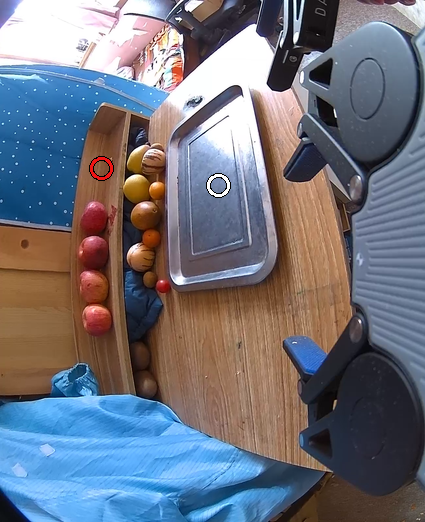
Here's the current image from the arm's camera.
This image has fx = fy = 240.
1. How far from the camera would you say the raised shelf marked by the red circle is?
I'd say 20.5 in.
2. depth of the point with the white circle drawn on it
Roughly 13.2 in.
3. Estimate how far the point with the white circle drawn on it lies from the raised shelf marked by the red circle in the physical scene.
The distance is about 14.6 in.
